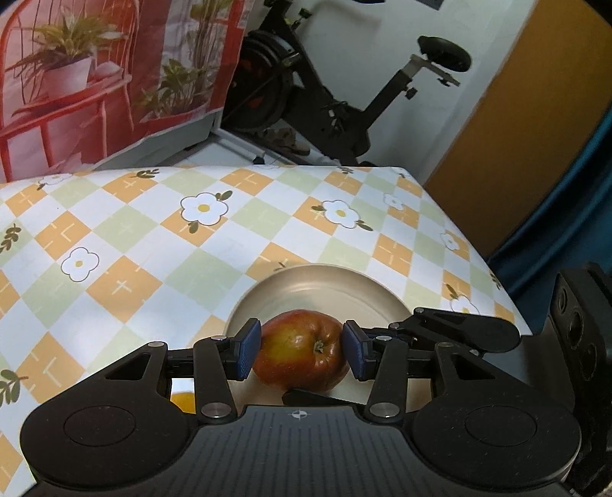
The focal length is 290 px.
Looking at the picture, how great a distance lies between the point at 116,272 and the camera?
0.747 feet

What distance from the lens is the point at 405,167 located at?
1.300m

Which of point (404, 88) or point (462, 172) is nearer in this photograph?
point (462, 172)

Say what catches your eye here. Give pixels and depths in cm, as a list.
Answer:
- beige plate (318, 283): 27.2 cm
- red-yellow apple (302, 352): 14.5 cm
- exercise bike (349, 127): 104.0 cm

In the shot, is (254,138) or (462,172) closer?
(462,172)

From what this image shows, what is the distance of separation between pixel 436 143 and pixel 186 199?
1.236 m

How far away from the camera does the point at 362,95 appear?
1.153 m

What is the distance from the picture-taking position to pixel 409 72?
0.804 metres

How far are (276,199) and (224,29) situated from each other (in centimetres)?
87.4

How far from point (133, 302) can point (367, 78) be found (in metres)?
1.311

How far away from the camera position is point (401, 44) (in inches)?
36.47

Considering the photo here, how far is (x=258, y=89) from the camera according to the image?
1.056m

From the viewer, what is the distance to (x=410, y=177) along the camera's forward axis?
54.5cm

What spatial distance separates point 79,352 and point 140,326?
0.061 meters

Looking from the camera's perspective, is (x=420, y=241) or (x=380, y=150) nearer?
(x=420, y=241)

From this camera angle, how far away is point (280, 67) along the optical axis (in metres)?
0.950

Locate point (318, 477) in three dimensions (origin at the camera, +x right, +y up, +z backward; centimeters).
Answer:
(0.3, -3.9, -4.0)

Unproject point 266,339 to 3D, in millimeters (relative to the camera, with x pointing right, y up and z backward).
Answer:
(-18, -45, -153)
